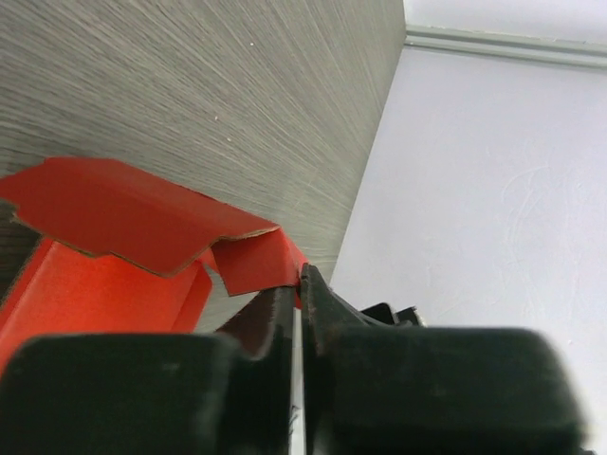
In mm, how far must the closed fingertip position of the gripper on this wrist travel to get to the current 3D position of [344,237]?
531

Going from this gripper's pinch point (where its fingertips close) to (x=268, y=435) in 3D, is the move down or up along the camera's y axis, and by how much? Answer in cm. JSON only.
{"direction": "down", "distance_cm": 1.6}

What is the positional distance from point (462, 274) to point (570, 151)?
0.259m

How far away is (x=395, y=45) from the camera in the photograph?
1.922 ft

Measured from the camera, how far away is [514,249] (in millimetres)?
599

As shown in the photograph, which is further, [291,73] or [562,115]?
[562,115]

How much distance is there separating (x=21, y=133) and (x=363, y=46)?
0.406 m

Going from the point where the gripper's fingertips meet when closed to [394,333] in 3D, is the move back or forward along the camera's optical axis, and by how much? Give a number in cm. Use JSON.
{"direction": "back", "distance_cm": 11.4}

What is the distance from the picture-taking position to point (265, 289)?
0.115 m

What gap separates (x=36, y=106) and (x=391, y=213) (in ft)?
1.915

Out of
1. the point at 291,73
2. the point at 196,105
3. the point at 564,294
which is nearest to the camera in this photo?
the point at 196,105

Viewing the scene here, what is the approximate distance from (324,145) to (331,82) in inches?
2.67

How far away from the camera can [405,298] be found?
2.105 feet

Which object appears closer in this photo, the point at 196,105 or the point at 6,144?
the point at 6,144

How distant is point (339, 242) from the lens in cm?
61.7

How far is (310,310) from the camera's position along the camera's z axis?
0.314 ft

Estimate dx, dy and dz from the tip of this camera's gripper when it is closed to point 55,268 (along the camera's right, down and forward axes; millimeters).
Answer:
(-103, -1, 9)

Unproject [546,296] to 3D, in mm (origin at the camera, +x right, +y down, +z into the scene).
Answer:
(380, 105, 579)

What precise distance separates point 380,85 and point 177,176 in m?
0.447

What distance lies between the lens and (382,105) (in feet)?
2.030

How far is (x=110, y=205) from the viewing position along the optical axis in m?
0.122

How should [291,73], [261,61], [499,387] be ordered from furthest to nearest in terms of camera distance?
[291,73], [261,61], [499,387]

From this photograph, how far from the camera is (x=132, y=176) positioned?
14.3cm

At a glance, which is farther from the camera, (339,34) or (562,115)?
(562,115)

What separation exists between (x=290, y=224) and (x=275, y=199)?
0.191 feet

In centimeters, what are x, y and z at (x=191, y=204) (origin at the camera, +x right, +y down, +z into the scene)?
(-4.0, -0.9, 13.1)

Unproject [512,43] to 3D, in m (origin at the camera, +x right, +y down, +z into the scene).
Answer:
(0.346, -0.310, 0.613)
